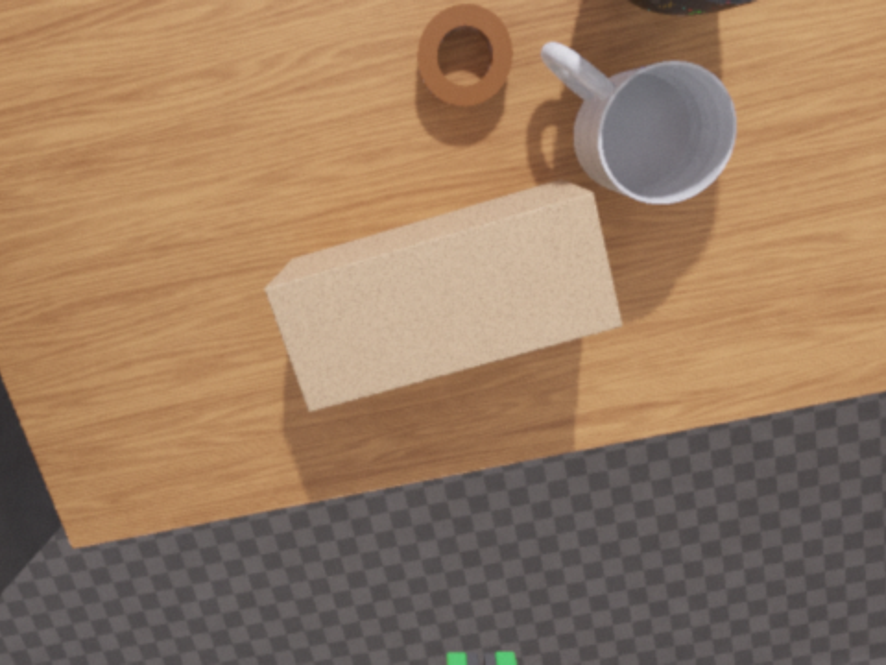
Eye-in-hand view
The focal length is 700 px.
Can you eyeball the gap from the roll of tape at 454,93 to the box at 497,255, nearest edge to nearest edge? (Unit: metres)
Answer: about 0.058 m
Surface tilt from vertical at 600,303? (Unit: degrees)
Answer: about 90 deg
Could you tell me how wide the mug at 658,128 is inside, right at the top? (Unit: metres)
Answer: about 0.069 m
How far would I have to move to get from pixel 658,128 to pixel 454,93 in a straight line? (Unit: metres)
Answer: about 0.127 m
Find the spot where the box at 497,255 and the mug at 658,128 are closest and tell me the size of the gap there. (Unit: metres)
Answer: about 0.015 m
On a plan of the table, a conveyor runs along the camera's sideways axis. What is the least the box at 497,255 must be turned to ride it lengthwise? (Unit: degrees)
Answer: about 16 deg
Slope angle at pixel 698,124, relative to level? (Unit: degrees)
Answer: about 89 deg
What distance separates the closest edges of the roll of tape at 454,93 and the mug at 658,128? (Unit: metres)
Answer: about 0.017 m
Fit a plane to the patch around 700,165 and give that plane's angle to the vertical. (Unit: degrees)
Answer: about 0 deg
